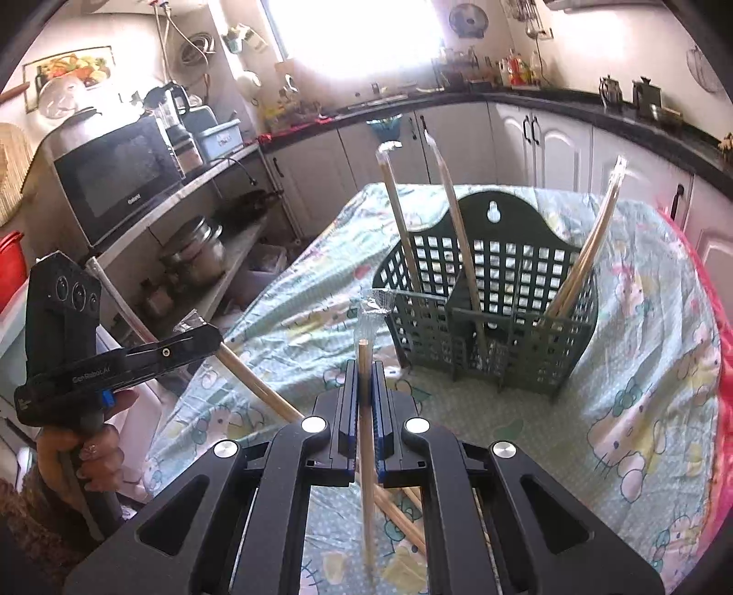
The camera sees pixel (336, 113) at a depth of 146 cm.
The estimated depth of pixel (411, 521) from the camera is 18 cm.
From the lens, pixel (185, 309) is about 83 cm away.
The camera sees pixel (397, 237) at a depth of 49 cm.
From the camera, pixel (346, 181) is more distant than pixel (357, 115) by 25 cm.
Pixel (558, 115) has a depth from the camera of 64 cm.
